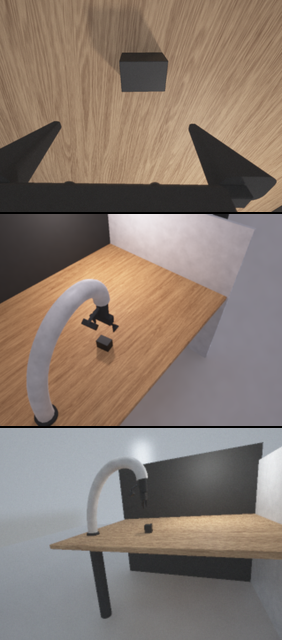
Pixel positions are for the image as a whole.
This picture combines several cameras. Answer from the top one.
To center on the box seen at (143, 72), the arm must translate right.
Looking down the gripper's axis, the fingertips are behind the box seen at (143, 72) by 11.2 cm.
